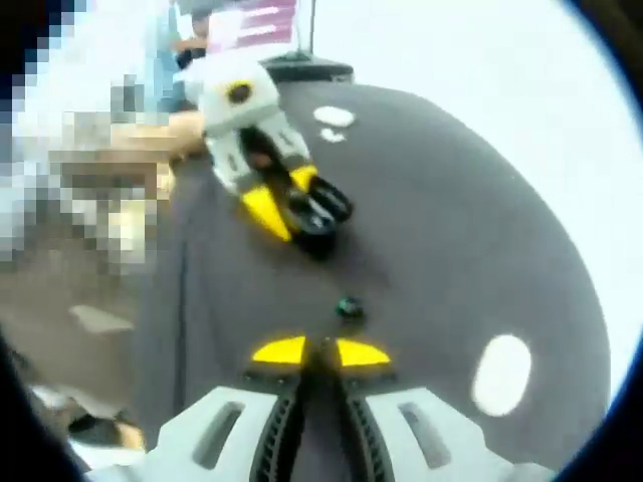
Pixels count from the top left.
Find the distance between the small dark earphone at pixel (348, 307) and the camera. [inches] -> 5.2 inches, roughly.
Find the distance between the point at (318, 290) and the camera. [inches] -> 5.9 inches, roughly.
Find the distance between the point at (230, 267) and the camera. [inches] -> 6.2 inches, roughly.
